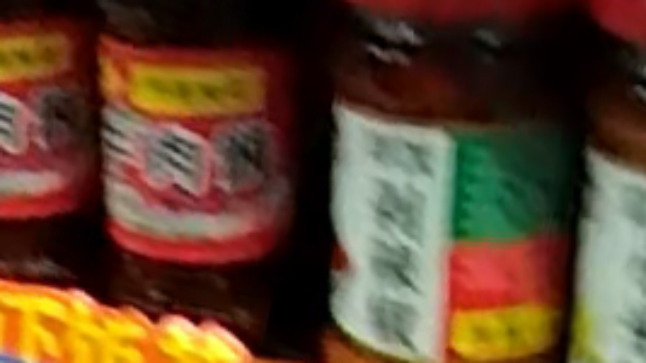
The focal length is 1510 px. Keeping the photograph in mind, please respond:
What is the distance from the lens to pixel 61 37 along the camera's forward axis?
0.436m

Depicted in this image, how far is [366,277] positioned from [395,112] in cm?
4.4

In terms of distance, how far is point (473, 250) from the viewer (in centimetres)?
37.1

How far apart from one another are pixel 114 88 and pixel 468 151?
0.109m

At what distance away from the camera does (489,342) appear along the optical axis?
38.2 centimetres

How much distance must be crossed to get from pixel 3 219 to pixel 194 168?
0.255ft

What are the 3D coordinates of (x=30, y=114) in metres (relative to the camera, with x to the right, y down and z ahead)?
(-0.087, -0.020, 0.443)

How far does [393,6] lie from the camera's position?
0.365m

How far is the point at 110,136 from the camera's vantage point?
16.66 inches

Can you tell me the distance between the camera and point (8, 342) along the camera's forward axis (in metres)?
0.450

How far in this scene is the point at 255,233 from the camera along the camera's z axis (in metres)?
0.422

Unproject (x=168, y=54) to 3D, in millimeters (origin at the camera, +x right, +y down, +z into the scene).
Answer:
(-41, -34, 400)

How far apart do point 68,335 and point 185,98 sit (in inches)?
3.22

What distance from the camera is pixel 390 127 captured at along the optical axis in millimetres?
363

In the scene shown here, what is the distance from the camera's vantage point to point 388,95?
0.365m

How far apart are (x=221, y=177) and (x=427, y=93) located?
0.075m

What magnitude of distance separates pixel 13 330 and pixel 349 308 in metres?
0.117

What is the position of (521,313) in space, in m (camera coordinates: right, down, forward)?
(0.048, 0.033, 0.379)
